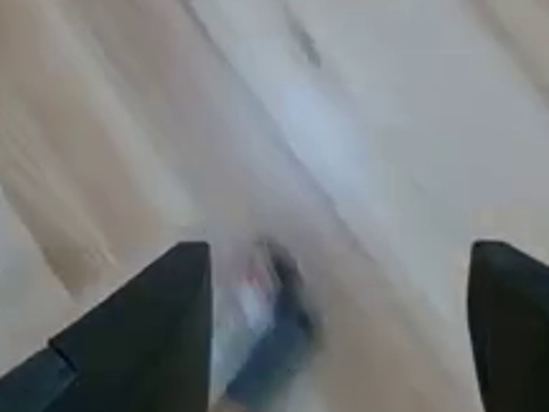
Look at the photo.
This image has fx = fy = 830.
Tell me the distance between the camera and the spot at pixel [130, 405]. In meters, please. 0.068 metres
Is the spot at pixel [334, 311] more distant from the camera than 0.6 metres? No
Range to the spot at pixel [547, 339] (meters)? 0.082 metres
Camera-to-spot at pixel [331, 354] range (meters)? 0.250 metres
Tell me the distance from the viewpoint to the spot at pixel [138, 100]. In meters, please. 0.255 metres
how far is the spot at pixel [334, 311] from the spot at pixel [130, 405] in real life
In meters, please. 0.186 metres
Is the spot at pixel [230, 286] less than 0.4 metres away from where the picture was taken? Yes
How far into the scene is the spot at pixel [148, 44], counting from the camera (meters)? 0.257 metres
